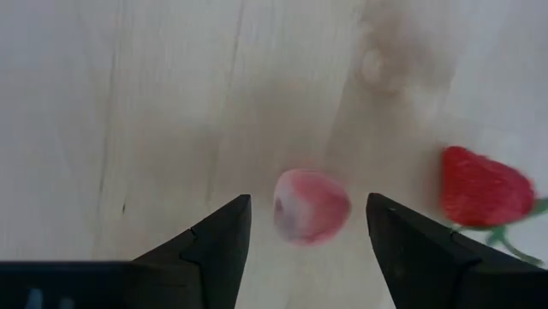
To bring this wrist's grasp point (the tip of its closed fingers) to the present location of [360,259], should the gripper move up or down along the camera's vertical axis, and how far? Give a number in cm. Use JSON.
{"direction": "down", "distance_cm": 3.2}

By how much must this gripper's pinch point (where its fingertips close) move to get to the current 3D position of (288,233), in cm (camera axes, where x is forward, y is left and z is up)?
(0.1, 0.5, -1.1)

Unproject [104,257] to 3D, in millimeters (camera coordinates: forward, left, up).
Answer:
(125, 78, -45)

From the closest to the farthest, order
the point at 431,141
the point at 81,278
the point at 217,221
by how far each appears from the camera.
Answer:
the point at 81,278
the point at 217,221
the point at 431,141

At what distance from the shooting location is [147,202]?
0.399ft

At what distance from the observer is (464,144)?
0.132m

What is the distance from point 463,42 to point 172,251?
0.141 m

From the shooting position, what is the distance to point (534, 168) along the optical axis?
0.138 m

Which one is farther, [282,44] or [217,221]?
[282,44]

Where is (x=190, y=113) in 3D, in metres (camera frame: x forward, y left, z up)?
(0.116, 0.036, 0.018)

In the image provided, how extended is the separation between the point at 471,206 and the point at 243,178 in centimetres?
9.5

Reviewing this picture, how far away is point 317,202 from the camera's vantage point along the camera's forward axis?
10.8 cm

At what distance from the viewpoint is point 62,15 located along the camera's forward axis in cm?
10.4

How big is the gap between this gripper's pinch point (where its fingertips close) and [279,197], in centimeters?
1.0

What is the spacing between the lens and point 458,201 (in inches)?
4.54

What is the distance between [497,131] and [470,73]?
0.033m

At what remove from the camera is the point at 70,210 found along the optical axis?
11.9 cm

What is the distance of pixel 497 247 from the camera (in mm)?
146

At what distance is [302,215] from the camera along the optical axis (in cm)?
10.8

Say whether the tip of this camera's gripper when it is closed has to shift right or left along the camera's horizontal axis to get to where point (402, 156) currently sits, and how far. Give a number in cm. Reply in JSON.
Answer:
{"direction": "right", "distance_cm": 4.9}

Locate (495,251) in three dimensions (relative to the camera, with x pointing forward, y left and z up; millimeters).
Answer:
(64, -51, -22)

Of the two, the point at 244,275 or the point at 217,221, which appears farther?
the point at 244,275

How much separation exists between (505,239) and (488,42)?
0.330 feet

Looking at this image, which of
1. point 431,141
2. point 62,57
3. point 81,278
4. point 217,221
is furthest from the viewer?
point 431,141

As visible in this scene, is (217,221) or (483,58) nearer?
(217,221)

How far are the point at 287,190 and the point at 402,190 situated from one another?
61mm

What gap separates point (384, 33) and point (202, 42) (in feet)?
0.251
